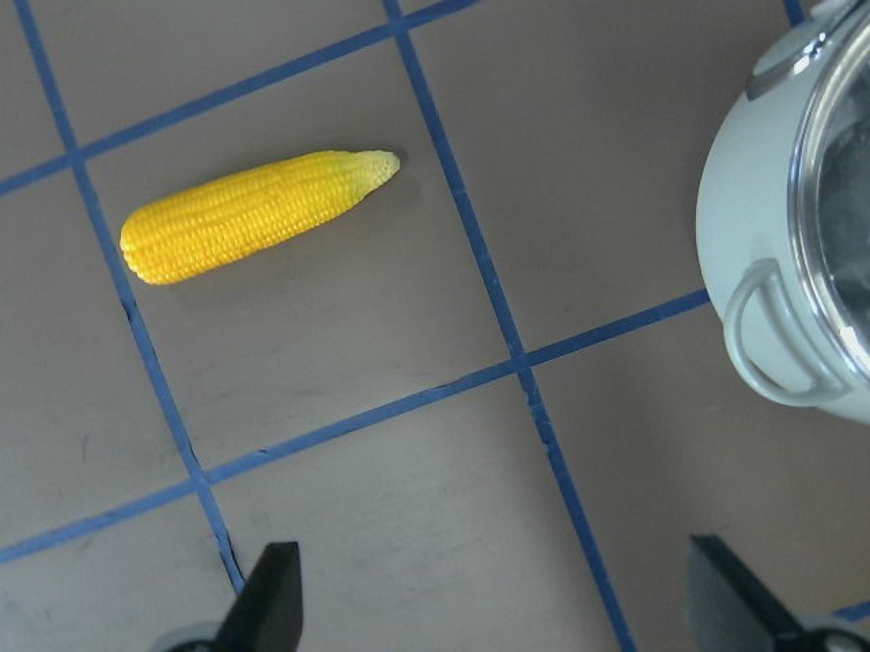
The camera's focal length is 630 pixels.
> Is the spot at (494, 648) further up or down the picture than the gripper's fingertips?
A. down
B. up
A
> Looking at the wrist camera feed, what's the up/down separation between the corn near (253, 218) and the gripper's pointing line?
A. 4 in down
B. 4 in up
B
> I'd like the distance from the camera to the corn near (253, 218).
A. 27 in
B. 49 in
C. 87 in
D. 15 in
D
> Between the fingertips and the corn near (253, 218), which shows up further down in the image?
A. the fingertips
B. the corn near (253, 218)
A
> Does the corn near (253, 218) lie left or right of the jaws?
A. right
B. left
B
